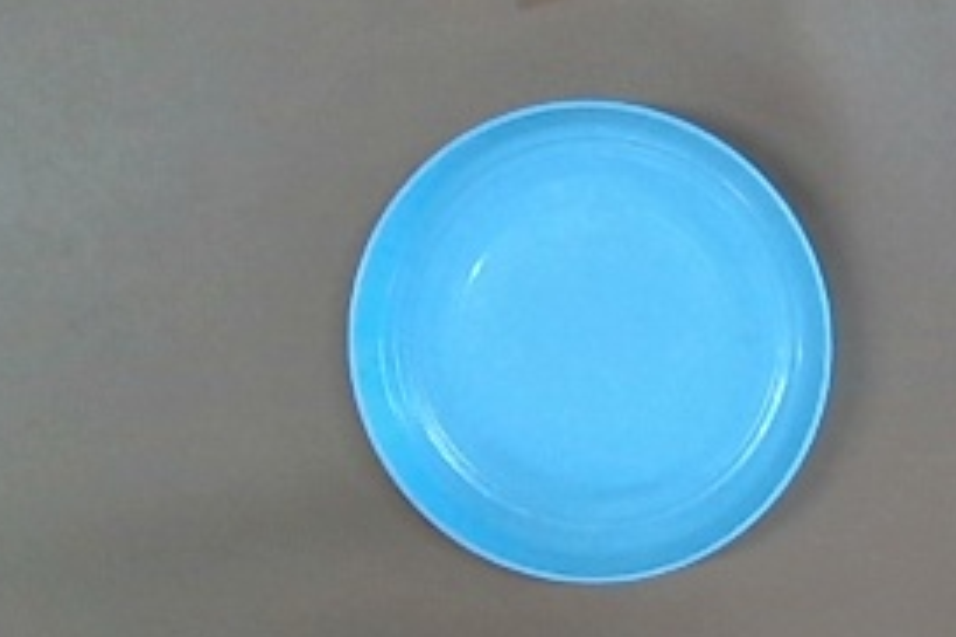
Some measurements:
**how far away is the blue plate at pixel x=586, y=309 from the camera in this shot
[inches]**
About 22 in.

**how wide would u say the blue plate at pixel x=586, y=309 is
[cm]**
About 20 cm.

